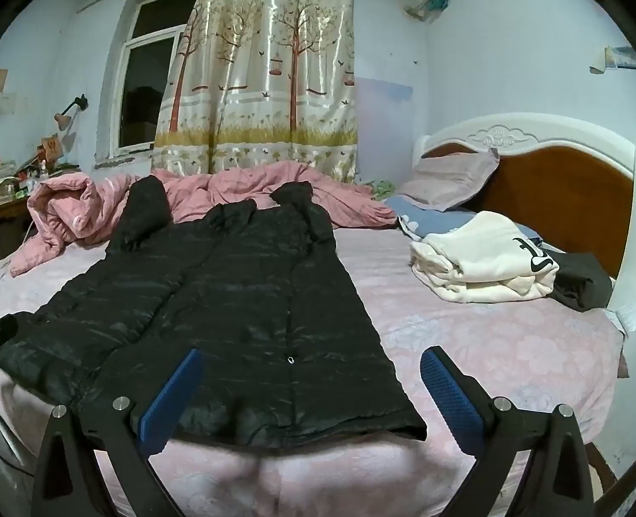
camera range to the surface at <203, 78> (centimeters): 109.8
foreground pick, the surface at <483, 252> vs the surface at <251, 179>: surface at <483, 252>
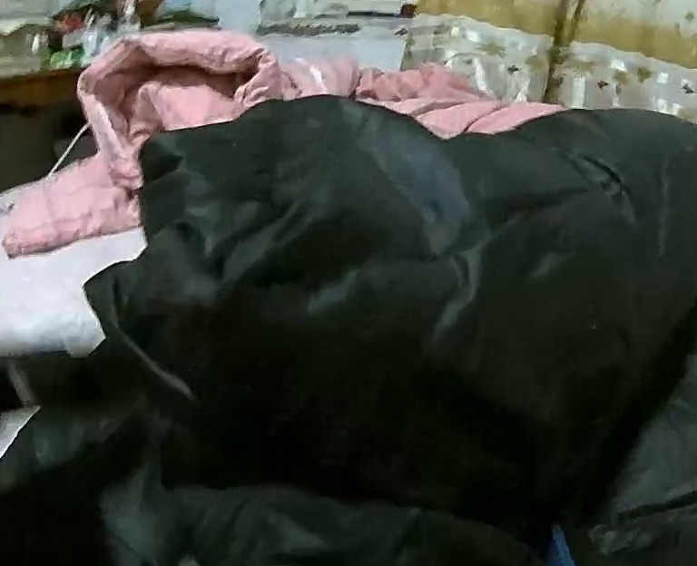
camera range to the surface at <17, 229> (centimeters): 59.7
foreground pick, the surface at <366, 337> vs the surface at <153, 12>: surface at <366, 337>
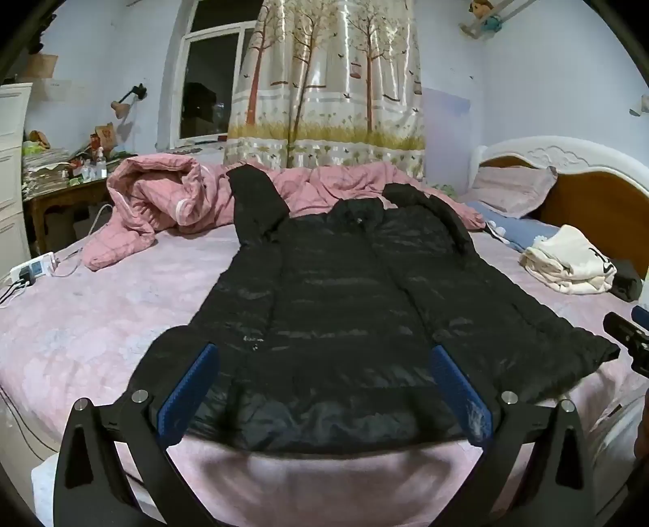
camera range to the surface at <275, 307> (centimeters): 31.0
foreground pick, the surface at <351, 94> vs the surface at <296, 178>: surface at <296, 178>
